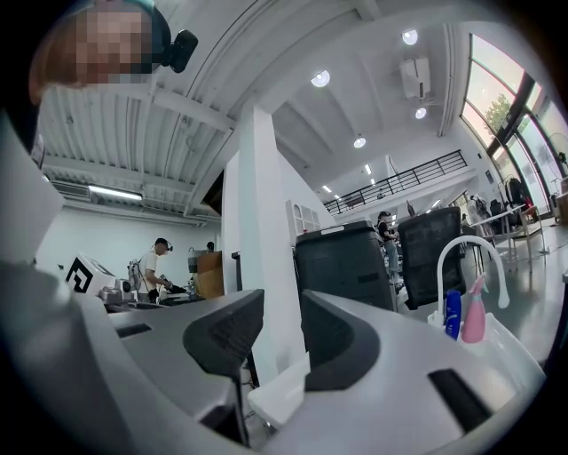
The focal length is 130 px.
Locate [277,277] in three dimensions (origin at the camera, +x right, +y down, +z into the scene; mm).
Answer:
(-38, 266, 655)

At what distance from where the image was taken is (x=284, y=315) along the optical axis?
2.003 ft

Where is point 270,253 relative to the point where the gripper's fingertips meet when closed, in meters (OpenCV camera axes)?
(-0.067, 0.091, 0.562)

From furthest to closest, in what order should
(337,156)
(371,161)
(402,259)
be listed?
(337,156) > (371,161) > (402,259)

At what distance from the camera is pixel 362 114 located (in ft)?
11.62

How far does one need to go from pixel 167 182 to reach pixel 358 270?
315.9 centimetres

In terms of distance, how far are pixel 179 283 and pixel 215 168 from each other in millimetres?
2920

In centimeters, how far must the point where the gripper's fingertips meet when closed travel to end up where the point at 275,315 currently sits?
60.1

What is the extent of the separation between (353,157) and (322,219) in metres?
3.99

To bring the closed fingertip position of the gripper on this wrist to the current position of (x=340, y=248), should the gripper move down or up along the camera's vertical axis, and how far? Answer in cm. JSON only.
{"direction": "down", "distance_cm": 8.0}

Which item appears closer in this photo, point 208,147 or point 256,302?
point 256,302

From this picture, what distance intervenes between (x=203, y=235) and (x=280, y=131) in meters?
4.39

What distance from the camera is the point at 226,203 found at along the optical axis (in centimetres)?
166.6

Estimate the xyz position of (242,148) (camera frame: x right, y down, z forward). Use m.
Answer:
(-0.330, -0.600, 0.946)

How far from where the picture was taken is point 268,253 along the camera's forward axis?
2.159ft

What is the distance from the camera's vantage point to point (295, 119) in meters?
3.92

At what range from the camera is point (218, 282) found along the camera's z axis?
1436mm

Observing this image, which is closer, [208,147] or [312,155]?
[208,147]

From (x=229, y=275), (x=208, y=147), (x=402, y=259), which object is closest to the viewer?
(x=402, y=259)

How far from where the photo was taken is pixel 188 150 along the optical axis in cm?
163.9

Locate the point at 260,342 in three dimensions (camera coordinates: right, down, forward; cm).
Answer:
(-12.5, 60.2, 55.5)

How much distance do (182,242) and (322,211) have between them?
382.9 centimetres

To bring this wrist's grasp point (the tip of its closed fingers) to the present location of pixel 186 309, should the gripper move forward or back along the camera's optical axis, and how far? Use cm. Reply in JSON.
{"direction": "back", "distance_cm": 5.2}

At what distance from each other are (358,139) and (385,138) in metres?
1.33

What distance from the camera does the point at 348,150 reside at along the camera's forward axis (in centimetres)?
513.3

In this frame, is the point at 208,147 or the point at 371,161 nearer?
the point at 208,147

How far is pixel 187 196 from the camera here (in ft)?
8.89
